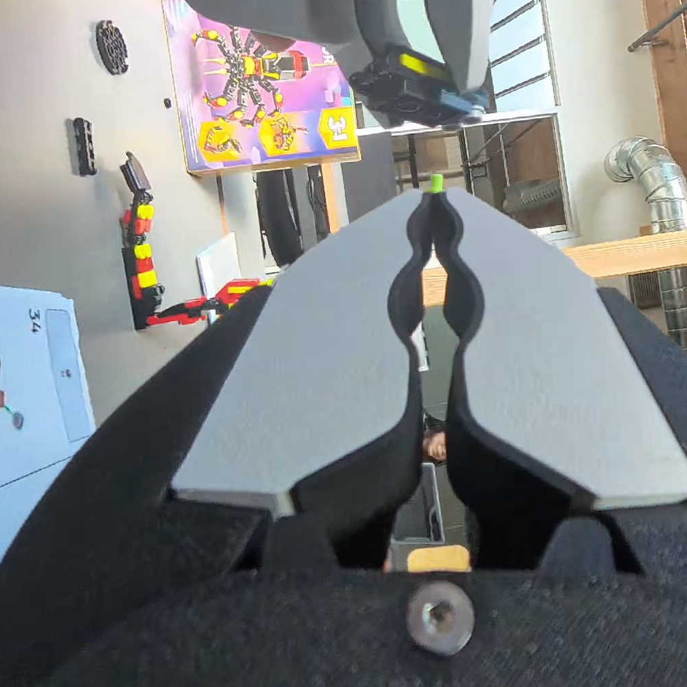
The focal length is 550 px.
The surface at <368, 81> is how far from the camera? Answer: Around 13.2 cm
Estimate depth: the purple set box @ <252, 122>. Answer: Around 44.2 cm
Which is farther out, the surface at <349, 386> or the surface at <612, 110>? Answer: The surface at <612, 110>
